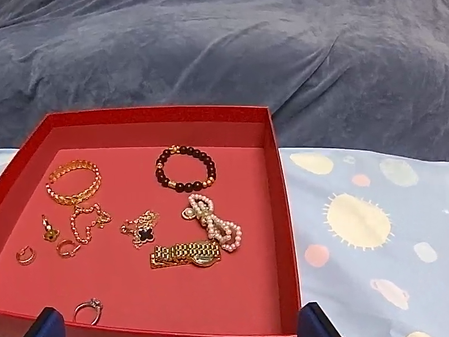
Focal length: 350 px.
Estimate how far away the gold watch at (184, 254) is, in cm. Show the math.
Physical size ~ 5.2 cm
Edges: (150, 255), (220, 253)
Size in the image = sqrt((220 - 150)**2 + (255 - 253)**2) = 70 px
Distance = focal length * physical size / size in the image = 350 * 5.2 / 70 = 26.0 cm
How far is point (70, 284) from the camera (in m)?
0.253
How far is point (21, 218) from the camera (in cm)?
30.7
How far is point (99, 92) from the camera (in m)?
0.747
